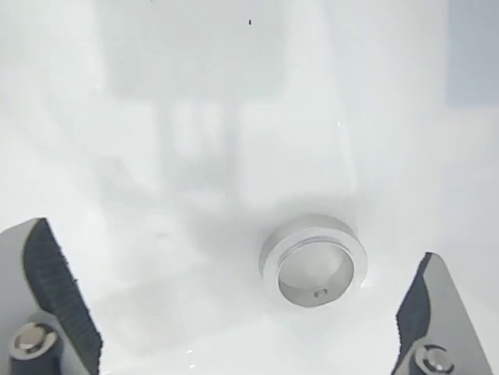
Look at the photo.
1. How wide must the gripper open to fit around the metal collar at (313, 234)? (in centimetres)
The real-world width of the metal collar at (313, 234) is close to 4.7cm.
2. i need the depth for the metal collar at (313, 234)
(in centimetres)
Along the camera's viewing axis, the metal collar at (313, 234) is 16.4cm out.
